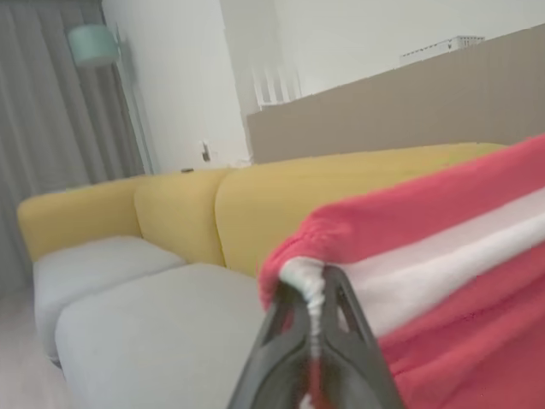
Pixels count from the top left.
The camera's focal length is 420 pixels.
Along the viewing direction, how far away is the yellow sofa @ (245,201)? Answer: Approx. 1.40 metres.
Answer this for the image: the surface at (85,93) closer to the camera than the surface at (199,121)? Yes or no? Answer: No.
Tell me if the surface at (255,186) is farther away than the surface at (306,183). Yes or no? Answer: Yes.
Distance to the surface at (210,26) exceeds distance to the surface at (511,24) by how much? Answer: Approx. 0.87 metres.
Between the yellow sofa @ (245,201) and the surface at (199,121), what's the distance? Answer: Approx. 1.05 metres.
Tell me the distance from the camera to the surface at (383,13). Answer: Approx. 1.46 metres.
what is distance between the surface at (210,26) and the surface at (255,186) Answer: Approx. 0.97 metres.
